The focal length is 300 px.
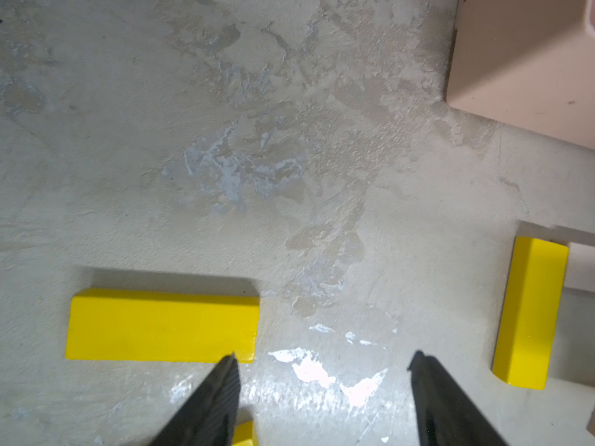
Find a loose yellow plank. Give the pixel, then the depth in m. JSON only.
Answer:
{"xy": [162, 326], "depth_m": 0.167}

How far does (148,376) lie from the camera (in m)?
0.18

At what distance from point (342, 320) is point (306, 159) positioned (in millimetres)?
96

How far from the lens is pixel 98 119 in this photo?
0.17 meters

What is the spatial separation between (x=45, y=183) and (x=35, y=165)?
0.01 metres

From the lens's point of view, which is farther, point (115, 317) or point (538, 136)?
point (538, 136)

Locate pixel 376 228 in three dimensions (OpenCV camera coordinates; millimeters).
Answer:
(51, 3, 185)

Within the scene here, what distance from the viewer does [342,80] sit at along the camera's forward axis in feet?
0.59

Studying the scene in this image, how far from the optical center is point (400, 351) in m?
0.19

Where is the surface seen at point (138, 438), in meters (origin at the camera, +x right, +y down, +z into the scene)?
(-0.085, 0.110, 0.184)

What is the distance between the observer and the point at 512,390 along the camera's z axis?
19.4 cm

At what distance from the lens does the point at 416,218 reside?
0.612 feet

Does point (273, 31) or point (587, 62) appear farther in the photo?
point (273, 31)

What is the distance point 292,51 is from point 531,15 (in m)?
0.12

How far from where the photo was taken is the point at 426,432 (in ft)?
0.28

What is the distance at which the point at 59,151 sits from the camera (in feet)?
0.57

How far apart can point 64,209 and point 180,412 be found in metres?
0.14

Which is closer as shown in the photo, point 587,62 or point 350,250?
point 587,62
